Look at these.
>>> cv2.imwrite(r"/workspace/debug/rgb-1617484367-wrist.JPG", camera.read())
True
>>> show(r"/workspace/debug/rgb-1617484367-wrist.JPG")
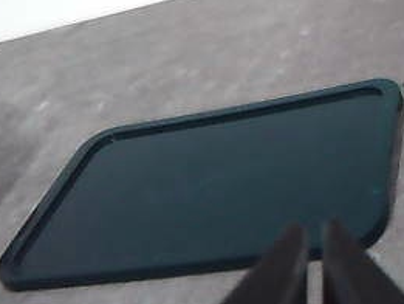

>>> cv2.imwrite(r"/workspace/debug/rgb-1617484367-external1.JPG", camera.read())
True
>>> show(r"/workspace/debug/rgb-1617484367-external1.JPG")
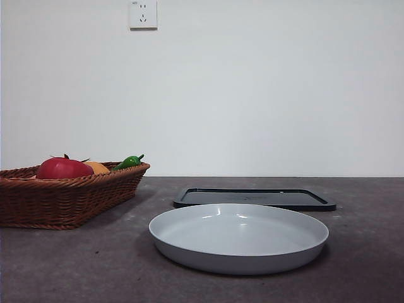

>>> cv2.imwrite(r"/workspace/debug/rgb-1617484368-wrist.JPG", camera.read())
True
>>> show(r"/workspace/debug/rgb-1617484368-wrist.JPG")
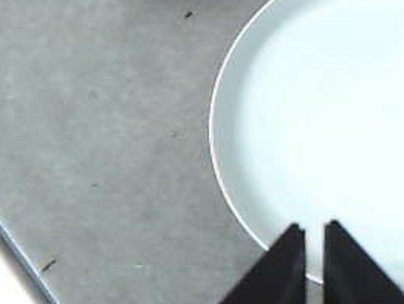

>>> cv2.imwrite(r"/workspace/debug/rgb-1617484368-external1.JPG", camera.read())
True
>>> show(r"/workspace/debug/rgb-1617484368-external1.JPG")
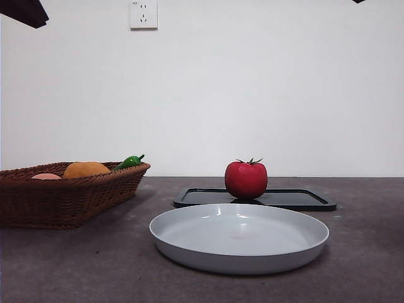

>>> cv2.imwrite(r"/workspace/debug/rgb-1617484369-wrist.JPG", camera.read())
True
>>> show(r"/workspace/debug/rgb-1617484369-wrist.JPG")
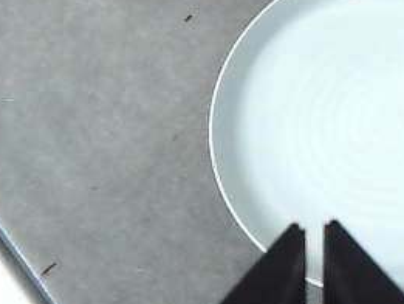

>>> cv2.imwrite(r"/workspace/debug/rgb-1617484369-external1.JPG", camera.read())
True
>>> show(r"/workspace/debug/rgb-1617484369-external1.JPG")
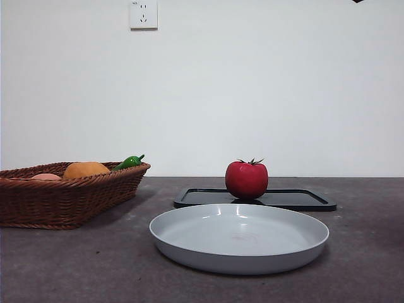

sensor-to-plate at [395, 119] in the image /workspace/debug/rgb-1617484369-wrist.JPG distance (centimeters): 35.3
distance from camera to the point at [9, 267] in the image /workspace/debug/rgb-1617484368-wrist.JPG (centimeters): 39.8
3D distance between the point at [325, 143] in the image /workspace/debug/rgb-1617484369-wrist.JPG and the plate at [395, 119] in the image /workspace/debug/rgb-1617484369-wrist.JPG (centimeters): 3.8
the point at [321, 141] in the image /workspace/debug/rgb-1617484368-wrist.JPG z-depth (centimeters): 36.1
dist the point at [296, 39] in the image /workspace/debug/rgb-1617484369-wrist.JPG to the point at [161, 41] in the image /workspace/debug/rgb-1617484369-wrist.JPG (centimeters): 8.4
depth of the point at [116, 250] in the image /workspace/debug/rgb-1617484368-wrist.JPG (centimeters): 38.2
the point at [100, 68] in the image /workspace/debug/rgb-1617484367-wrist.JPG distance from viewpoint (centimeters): 72.5
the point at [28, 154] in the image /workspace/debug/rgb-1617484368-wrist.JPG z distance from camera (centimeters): 42.0
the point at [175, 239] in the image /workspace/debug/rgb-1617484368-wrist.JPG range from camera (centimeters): 37.3
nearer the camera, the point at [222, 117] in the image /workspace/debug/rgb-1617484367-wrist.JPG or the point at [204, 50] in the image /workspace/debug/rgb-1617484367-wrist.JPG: point at [222, 117] in the image /workspace/debug/rgb-1617484367-wrist.JPG
